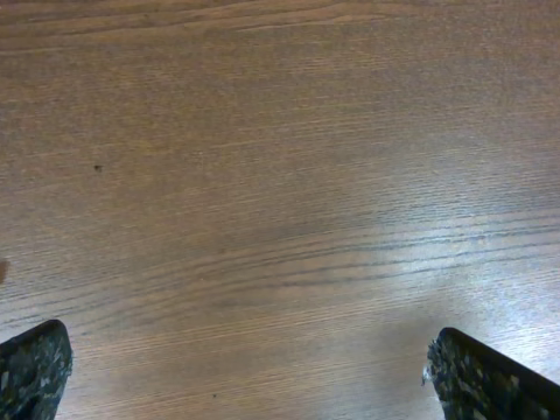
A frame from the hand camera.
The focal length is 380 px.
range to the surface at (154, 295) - 0.239 meters
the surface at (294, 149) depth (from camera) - 0.231 meters
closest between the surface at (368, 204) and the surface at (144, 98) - The surface at (144, 98)
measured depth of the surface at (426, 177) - 0.251 meters
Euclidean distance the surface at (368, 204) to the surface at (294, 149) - 0.061 meters
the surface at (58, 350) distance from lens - 0.087 meters
